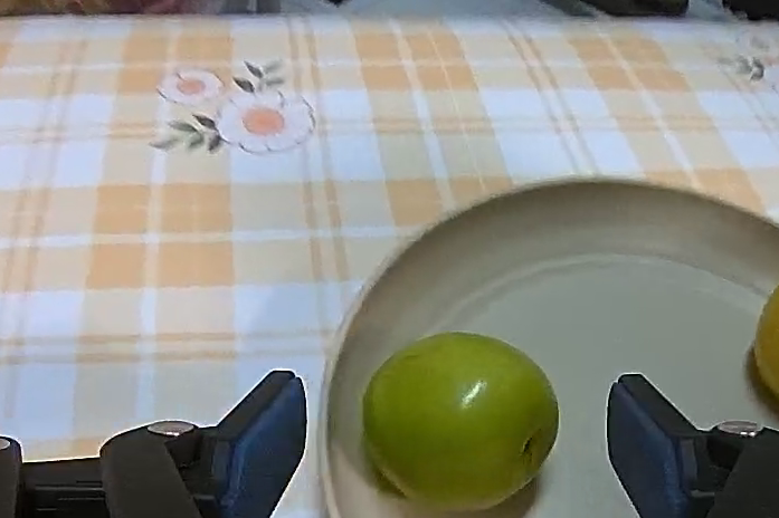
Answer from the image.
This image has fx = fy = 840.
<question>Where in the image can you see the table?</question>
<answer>(21, 219)</answer>
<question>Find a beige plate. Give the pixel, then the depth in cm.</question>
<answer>(693, 219), 28.2 cm</answer>
